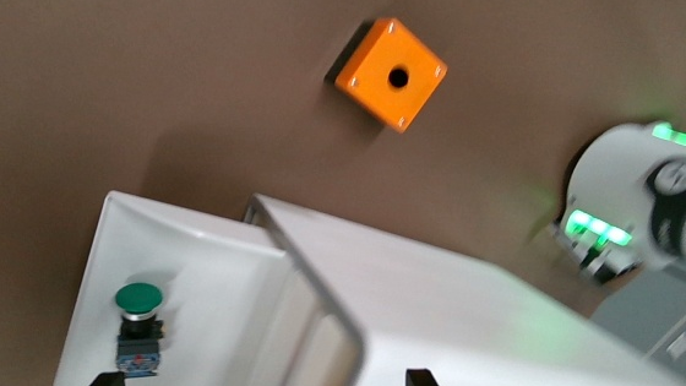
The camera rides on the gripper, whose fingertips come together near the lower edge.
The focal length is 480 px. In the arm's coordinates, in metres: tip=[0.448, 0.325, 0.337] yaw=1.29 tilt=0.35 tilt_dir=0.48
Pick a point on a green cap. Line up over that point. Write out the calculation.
Green cap: pixel (137, 298)
Where the gripper would land: (197, 145)
Error right in the picture ≈ -0.068 m
Error up in the picture ≈ -0.114 m
Picture right, in the arm's axes = (cos(yaw), sin(yaw)) = (cos(1.29), sin(1.29)) = (0.277, 0.961)
Picture up, in the arm's axes = (-sin(yaw), cos(yaw)) = (-0.961, 0.277)
Move = error right × picture right + error up × picture up = -0.068 × (0.277, 0.961) + (-0.114) × (-0.961, 0.277) = (0.091, -0.097) m
Goal = tip + move = (0.448, 0.325) + (0.091, -0.097) = (0.539, 0.228) m
Distance to move = √(0.091² + (-0.097)²) = 0.133 m
Lined up to begin with (within 0.02 m)? 0.133 ≥ 0.02, so no
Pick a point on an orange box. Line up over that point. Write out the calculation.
Orange box: pixel (387, 71)
Where the gripper would land: (197, 145)
Error right in the picture ≈ 0.176 m
Error up in the picture ≈ 0.071 m
Picture right, in the arm's axes = (cos(yaw), sin(yaw)) = (cos(1.29), sin(1.29)) = (0.277, 0.961)
Picture up, in the arm's axes = (-sin(yaw), cos(yaw)) = (-0.961, 0.277)
Move = error right × picture right + error up × picture up = 0.176 × (0.277, 0.961) + 0.071 × (-0.961, 0.277) = (-0.019, 0.189) m
Goal = tip + move = (0.448, 0.325) + (-0.019, 0.189) = (0.429, 0.514) m
Distance to move = √((-0.019)² + 0.189²) = 0.190 m
Lined up to begin with (within 0.02 m)? 0.190 ≥ 0.02, so no
